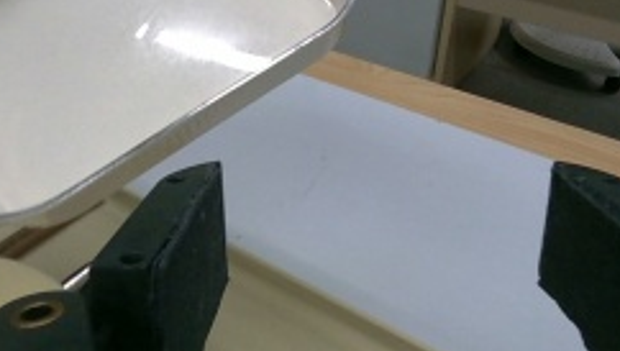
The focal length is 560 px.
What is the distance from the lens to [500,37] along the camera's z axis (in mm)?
2004

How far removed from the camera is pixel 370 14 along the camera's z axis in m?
1.56

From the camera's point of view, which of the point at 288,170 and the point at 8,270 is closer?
the point at 8,270

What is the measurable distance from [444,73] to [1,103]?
146.2cm

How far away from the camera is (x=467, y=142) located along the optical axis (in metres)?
0.42

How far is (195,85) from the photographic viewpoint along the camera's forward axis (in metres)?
0.21

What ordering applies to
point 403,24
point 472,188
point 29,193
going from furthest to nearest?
point 403,24, point 472,188, point 29,193

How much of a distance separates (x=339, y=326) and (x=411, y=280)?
5.5 cm

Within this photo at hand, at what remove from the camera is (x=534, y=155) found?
1.323 feet

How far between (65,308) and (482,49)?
1.94 meters

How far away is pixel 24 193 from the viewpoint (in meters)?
0.20

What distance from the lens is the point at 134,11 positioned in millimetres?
231

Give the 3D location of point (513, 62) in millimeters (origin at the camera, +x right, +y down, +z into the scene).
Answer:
(701, -388, 1870)

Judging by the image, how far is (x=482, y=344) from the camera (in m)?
0.28

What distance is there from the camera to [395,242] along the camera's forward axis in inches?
13.10

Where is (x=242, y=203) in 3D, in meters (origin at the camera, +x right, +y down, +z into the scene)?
(-0.043, 0.018, 0.357)

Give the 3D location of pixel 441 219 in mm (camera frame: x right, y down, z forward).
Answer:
(84, 27, 348)

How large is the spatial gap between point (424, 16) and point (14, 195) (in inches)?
55.59

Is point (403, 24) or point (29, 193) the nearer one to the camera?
point (29, 193)

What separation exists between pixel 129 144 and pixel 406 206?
8.05 inches

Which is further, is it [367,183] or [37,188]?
[367,183]

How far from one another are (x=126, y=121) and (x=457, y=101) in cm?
36.5

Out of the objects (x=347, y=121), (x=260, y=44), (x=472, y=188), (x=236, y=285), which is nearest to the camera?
(x=260, y=44)
